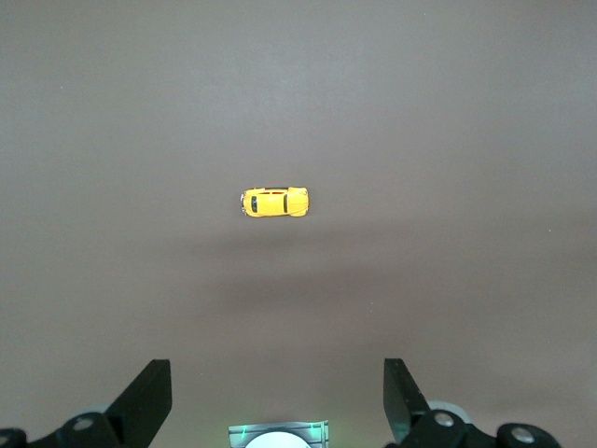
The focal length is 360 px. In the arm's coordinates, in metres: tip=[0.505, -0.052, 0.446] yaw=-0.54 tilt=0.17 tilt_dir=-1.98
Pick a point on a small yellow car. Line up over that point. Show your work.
Small yellow car: at (274, 201)
Spot straight below the gripper: (288, 199)
Gap right in the image: about -0.021 m
Gap up in the image: about -0.001 m
Image right, in the arm's axes = (cos(yaw), sin(yaw)) = (cos(-0.54), sin(-0.54)) = (0.858, -0.514)
Image up, in the arm's axes = (-sin(yaw), cos(yaw)) = (0.514, 0.858)
Move = gap right * image right + gap up * image up = -0.021 * (0.858, -0.514) + (-0.001) * (0.514, 0.858) = (-0.019, 0.010) m
Target = tip + move = (0.505, -0.052) + (-0.019, 0.010) = (0.486, -0.042) m
Length of the move = sqrt((-0.019)^2 + 0.010^2) = 0.021 m
Lined up before the move (within 0.02 m)? 0.021 >= 0.02, so no
